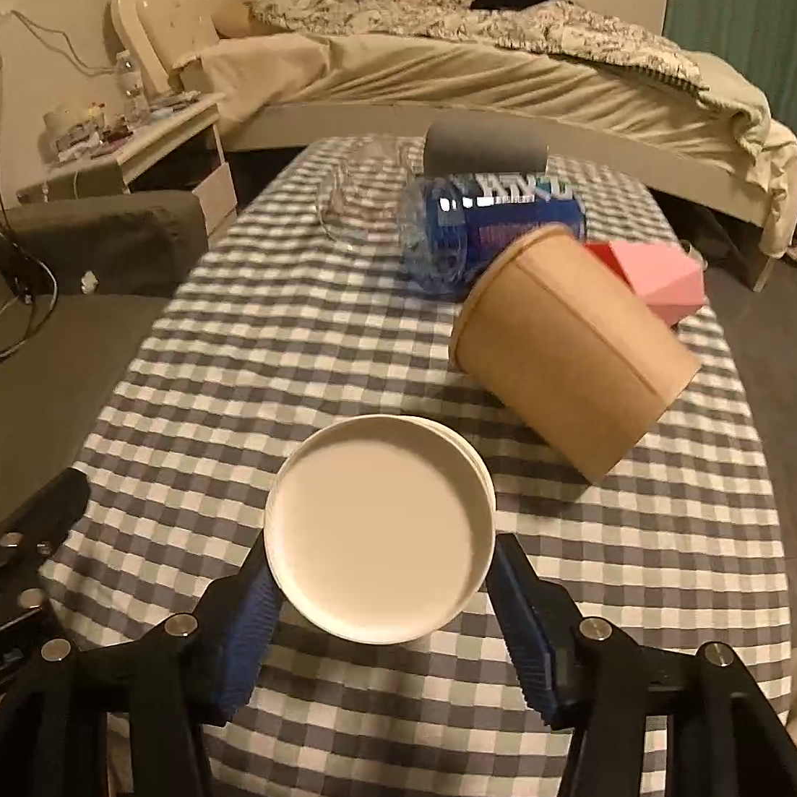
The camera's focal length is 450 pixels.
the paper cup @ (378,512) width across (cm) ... 5
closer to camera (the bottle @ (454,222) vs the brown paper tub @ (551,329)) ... brown paper tub
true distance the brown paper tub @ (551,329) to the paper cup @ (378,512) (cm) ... 10
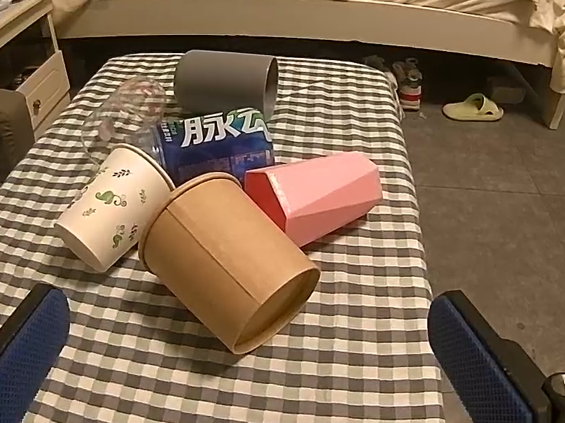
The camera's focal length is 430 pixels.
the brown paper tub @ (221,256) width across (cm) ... 7
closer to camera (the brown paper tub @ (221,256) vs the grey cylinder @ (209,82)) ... brown paper tub
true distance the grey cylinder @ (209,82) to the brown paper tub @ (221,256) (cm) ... 24
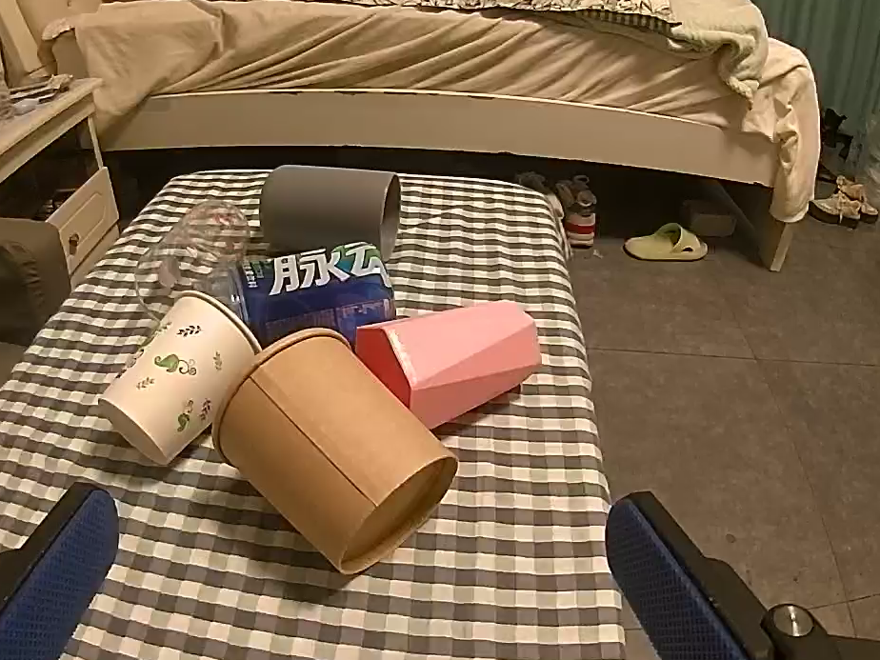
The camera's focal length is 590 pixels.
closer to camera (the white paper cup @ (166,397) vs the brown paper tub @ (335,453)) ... brown paper tub
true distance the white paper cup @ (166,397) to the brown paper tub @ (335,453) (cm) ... 11
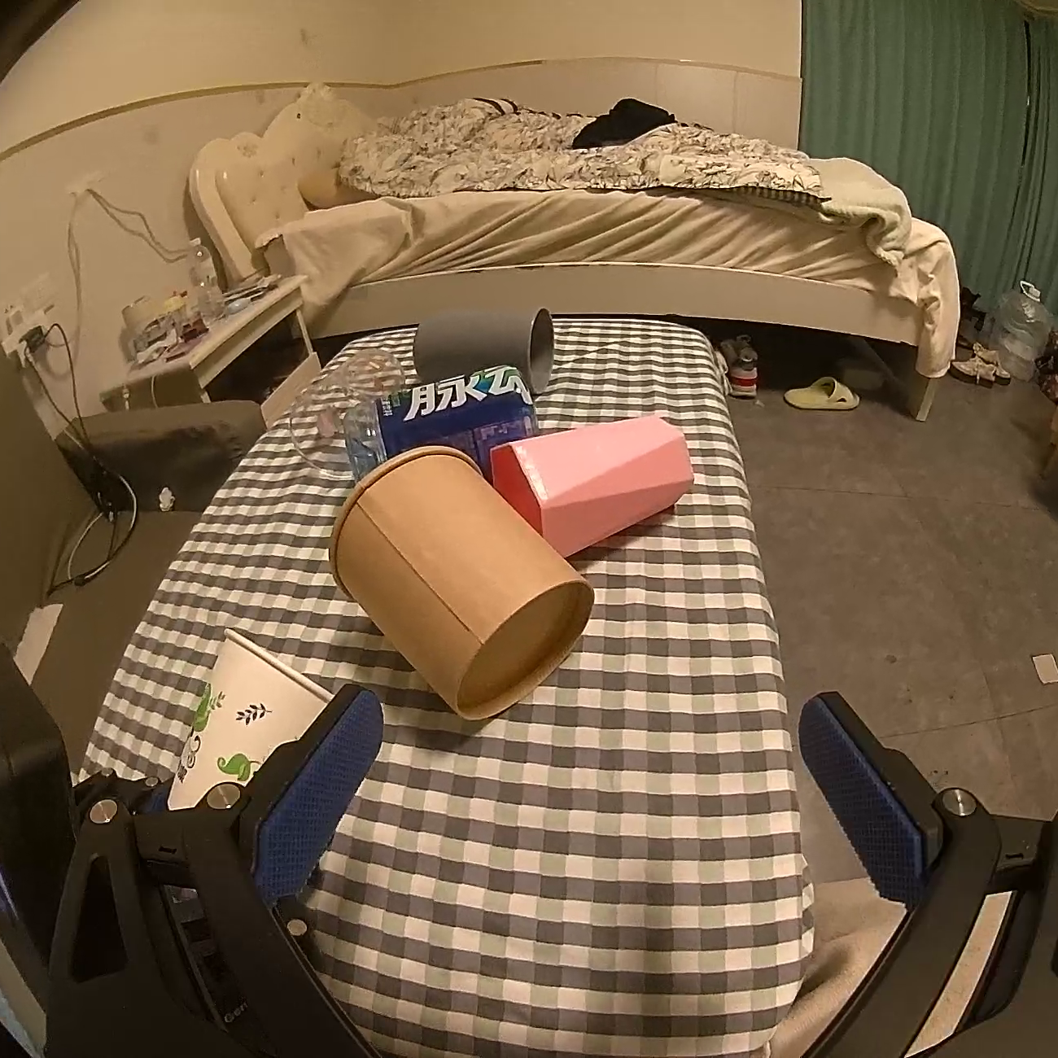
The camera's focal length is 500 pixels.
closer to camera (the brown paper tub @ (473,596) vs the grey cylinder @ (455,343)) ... brown paper tub
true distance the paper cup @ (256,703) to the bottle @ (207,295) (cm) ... 111
